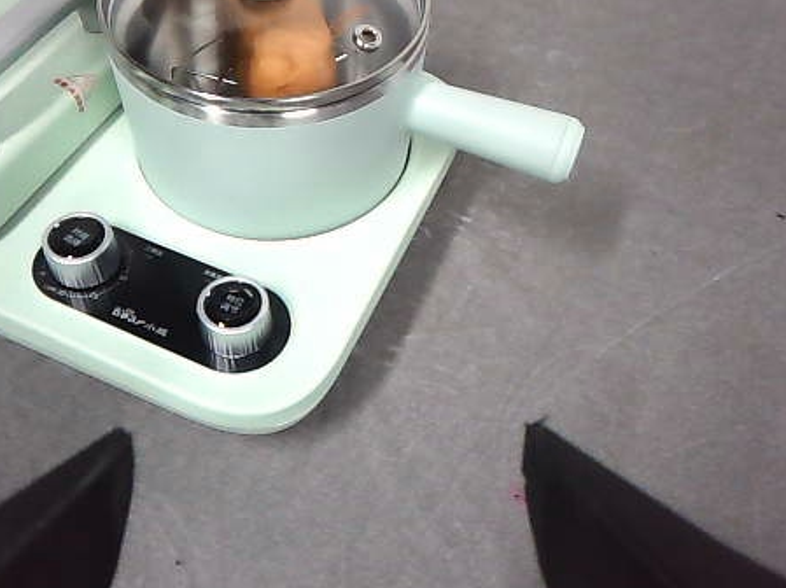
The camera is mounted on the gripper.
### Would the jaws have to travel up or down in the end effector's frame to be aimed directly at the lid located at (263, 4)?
Up.

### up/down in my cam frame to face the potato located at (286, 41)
Up.

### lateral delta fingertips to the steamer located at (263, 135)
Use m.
0.028 m to the left.

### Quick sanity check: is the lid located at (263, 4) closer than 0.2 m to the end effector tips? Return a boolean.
False

